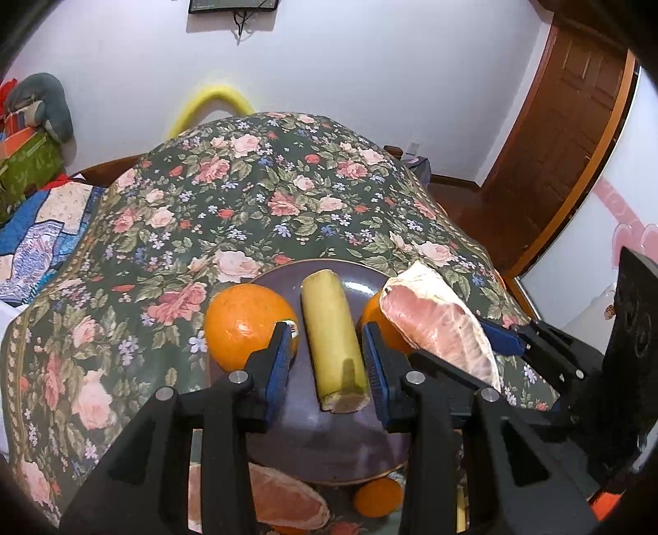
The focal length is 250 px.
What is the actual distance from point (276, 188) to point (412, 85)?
1372mm

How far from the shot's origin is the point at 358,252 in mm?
295

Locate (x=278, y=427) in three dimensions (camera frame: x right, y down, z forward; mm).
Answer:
(-36, 113, 148)

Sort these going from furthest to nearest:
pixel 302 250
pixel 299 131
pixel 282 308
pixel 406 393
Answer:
pixel 299 131 > pixel 302 250 > pixel 282 308 > pixel 406 393

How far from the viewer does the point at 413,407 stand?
6.6 cm

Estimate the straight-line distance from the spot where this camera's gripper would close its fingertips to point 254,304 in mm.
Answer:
53

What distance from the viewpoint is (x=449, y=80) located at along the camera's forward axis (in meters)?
1.160

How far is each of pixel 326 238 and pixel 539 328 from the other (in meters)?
0.251

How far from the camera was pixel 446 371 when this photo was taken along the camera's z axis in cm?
11.0

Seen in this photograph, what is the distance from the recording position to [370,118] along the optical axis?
4.291ft

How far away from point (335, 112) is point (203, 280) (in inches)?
52.47

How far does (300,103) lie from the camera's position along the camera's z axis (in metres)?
1.128

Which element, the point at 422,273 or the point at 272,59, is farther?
the point at 272,59

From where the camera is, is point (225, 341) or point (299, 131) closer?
point (225, 341)

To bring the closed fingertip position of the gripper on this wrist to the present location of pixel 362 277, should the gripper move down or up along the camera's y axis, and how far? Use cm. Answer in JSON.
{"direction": "up", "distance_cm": 2.4}

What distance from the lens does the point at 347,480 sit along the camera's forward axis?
0.393 feet

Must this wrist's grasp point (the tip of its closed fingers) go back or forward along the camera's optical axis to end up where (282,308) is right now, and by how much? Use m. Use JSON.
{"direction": "forward", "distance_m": 0.033}

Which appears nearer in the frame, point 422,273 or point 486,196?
point 422,273

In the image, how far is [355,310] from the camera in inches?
8.77

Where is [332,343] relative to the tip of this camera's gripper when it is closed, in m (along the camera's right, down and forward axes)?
(0.002, 0.019, 0.039)

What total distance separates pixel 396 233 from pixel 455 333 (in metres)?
0.219

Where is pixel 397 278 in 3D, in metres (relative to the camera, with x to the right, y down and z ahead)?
(0.043, 0.008, 0.155)

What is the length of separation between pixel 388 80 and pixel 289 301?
145.5 centimetres

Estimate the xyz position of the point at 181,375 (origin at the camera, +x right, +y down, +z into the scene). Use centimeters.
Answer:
(-11.0, 8.1, 15.1)

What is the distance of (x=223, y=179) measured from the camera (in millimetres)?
367

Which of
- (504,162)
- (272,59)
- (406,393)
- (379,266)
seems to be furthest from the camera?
(504,162)

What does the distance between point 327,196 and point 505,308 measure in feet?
1.025
